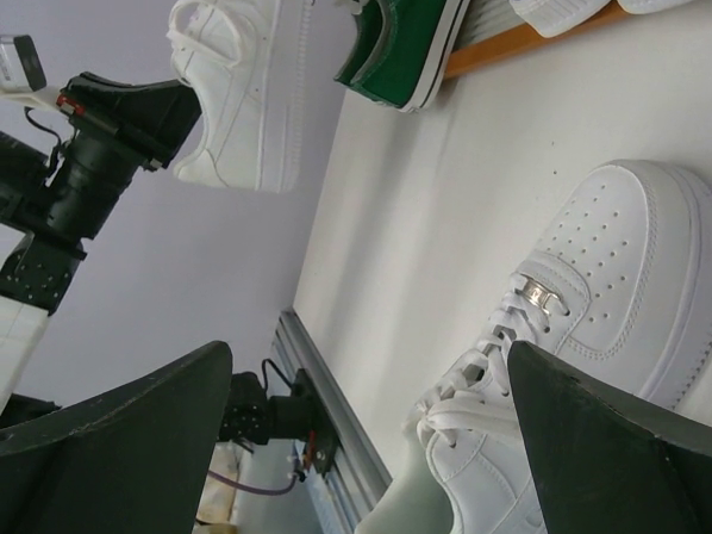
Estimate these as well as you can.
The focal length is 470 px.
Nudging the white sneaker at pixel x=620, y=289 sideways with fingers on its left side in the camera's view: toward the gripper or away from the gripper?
Away from the gripper.
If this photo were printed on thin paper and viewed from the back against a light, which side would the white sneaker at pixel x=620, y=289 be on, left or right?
Left.
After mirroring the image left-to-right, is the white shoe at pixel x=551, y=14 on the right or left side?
Left.
